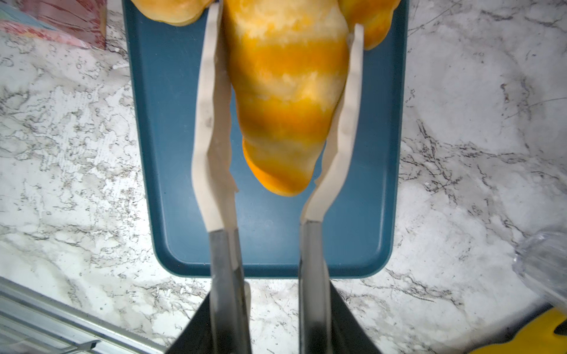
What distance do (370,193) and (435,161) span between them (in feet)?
0.247

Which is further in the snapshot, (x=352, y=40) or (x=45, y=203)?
(x=45, y=203)

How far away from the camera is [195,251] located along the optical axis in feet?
0.777

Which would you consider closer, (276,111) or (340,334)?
(340,334)

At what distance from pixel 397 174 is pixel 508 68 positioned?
144mm

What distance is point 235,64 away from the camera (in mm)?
85

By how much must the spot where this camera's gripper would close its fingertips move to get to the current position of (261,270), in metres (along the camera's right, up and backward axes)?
(-0.015, -0.060, -0.138)

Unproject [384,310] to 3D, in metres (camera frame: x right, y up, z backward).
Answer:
(0.132, -0.159, -0.239)

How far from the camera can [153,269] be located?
0.814 ft

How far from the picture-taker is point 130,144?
8.92 inches

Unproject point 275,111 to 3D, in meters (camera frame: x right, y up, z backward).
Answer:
(0.000, 0.024, -0.087)

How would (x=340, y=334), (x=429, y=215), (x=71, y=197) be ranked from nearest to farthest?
1. (x=340, y=334)
2. (x=429, y=215)
3. (x=71, y=197)

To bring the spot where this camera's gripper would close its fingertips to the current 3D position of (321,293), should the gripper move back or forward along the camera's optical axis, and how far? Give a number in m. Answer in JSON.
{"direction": "back", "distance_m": 0.030}

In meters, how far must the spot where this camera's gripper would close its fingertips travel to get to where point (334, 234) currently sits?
0.147

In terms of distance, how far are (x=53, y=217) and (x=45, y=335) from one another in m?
0.165

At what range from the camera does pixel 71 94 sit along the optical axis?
222 mm

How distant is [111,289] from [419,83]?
0.426 m

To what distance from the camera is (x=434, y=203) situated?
0.217 metres

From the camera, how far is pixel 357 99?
0.074m

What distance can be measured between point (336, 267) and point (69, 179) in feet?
1.083

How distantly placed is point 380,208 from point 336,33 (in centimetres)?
18.6

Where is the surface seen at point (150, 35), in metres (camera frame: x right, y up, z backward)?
(-0.128, 0.129, -0.203)

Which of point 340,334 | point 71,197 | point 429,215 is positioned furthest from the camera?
point 71,197

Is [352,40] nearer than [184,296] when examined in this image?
Yes

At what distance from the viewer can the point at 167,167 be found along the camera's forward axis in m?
0.224

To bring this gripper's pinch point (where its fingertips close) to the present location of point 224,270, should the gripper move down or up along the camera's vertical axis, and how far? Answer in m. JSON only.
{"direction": "up", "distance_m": 0.021}

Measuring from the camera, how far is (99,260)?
0.250 meters
